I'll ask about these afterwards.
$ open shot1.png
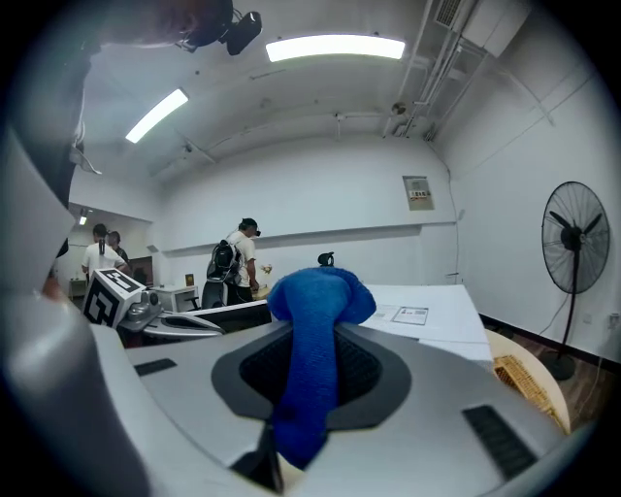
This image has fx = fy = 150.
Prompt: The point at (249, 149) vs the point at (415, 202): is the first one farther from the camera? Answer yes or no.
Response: Yes.

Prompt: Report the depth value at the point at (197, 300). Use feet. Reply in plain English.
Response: The camera is separated from the point at (197, 300) by 7 ft.

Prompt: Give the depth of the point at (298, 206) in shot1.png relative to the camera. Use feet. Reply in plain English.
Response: The depth of the point at (298, 206) in shot1.png is 7 ft.

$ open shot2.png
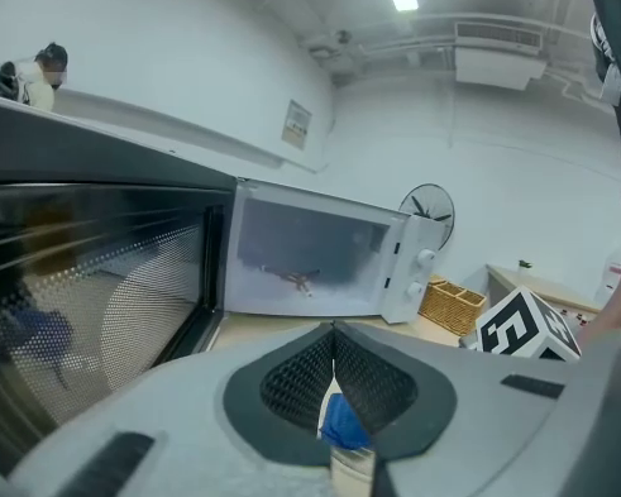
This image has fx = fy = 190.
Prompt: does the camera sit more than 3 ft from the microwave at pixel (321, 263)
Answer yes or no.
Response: No.

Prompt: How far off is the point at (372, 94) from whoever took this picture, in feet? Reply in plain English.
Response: By my estimate, the point at (372, 94) is 7 ft from the camera.

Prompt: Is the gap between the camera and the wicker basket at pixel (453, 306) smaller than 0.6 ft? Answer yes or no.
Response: No.

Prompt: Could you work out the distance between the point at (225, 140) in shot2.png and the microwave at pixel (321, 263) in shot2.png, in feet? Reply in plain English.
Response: The distance separating the point at (225, 140) in shot2.png and the microwave at pixel (321, 263) in shot2.png is roughly 6 ft.

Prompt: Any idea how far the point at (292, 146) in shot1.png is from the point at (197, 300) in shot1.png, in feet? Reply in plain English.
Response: In the real scene, the point at (292, 146) in shot1.png and the point at (197, 300) in shot1.png are separated by 10 ft, point to point.

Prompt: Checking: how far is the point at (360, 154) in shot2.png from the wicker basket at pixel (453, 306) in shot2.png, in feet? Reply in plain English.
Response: The distance separating the point at (360, 154) in shot2.png and the wicker basket at pixel (453, 306) in shot2.png is roughly 8 ft.

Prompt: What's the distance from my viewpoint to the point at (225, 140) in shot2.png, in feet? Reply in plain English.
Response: The camera sees the point at (225, 140) in shot2.png at a depth of 6 ft.

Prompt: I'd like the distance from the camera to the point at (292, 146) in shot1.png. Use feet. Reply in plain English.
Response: The range from the camera to the point at (292, 146) in shot1.png is 7 ft.

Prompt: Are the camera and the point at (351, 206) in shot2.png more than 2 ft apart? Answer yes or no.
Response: No.

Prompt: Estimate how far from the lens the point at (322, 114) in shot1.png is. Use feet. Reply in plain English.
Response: The distance between the lens and the point at (322, 114) in shot1.png is 5 ft.

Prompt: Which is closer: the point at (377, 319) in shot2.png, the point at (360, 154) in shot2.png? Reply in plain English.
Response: In the comparison between the point at (377, 319) in shot2.png and the point at (360, 154) in shot2.png, the closer to the camera is the point at (377, 319) in shot2.png.

